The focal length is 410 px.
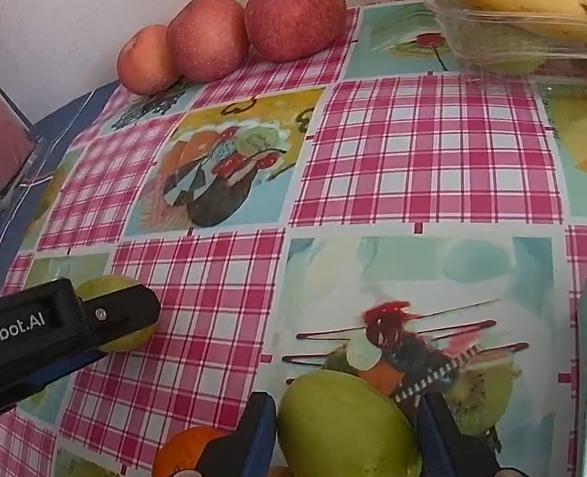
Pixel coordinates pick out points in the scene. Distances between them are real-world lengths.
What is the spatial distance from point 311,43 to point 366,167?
0.458ft

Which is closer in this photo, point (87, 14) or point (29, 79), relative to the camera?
point (87, 14)

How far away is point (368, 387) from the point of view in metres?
0.107

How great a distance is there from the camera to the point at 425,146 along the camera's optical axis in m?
0.187

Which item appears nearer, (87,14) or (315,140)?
(315,140)

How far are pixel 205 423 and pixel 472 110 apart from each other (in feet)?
0.650

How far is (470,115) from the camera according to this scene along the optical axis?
0.621ft

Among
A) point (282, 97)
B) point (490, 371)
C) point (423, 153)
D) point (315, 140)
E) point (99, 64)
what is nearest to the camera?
point (490, 371)

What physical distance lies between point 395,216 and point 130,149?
22.8cm

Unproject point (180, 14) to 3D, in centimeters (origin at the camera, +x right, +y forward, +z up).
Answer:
(-9.8, 29.7, 18.9)

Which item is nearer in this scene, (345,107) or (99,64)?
(345,107)

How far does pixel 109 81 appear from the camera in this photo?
46.1 cm

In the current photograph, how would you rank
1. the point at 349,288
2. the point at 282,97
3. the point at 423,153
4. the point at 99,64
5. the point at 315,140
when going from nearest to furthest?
the point at 349,288 → the point at 423,153 → the point at 315,140 → the point at 282,97 → the point at 99,64

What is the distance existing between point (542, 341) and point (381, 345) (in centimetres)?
6.0

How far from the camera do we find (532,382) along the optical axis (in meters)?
0.115

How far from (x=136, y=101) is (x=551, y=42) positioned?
0.360 meters

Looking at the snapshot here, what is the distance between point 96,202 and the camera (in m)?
0.283

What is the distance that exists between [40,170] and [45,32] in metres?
0.193

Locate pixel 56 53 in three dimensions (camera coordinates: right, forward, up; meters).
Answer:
(-0.318, 0.437, 0.256)

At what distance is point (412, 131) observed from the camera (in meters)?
0.196

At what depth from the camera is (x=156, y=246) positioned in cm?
22.6

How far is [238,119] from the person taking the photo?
262 millimetres

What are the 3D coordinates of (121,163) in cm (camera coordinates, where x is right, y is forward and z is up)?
(-13.5, 29.7, 6.2)
